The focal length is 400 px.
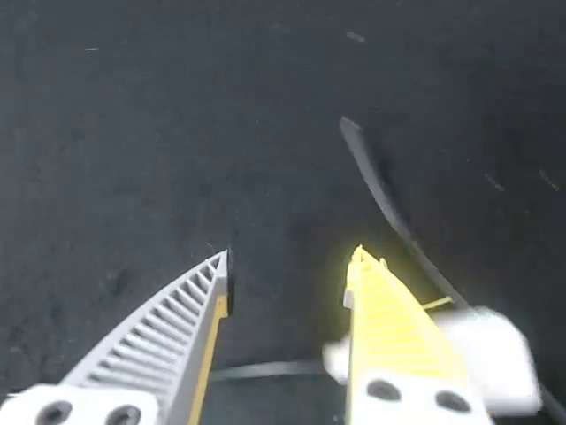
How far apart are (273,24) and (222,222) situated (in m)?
0.113

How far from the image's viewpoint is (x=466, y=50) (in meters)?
0.182

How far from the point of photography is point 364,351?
0.085 metres

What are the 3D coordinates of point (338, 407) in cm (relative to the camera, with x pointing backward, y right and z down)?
(-14.2, 2.3, 7.1)

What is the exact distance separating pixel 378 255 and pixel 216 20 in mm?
159

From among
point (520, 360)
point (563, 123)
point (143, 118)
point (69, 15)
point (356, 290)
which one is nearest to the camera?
point (356, 290)

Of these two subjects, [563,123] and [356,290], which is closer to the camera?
[356,290]

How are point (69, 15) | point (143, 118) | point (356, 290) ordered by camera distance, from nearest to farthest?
1. point (356, 290)
2. point (143, 118)
3. point (69, 15)

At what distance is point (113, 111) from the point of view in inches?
8.66

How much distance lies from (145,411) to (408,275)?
0.368ft

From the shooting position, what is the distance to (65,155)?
21.6 cm

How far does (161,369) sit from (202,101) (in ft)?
0.507

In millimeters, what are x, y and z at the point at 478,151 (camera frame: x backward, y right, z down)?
(-164, 84, -22)

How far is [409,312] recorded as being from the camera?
9.5 cm

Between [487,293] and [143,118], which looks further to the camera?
[143,118]

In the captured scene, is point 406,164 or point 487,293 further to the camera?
point 406,164

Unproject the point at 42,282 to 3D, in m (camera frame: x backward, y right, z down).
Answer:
(-0.190, -0.108, 0.036)

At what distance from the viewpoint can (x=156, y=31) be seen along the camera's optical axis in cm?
23.6

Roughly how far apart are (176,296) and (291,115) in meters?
0.114

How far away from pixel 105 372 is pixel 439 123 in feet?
0.508

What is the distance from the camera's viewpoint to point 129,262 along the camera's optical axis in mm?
183

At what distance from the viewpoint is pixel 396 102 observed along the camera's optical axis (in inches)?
7.11

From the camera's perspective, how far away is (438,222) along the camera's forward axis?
158mm
